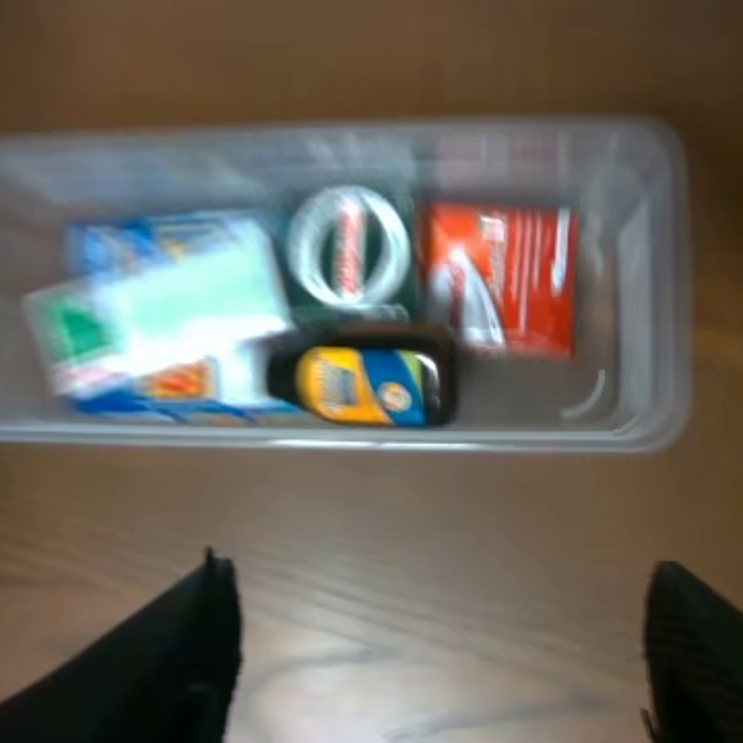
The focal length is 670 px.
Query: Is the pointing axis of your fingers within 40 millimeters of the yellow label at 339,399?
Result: No
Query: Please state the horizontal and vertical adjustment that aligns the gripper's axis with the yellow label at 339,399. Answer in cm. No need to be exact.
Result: It's 5 centimeters to the left and 7 centimeters down.
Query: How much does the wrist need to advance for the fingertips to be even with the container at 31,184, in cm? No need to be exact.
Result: 25 centimeters or so.
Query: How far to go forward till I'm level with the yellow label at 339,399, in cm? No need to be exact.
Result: About 21 centimeters, forward only.
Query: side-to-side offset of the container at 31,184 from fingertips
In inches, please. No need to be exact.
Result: 8 inches to the left or so.
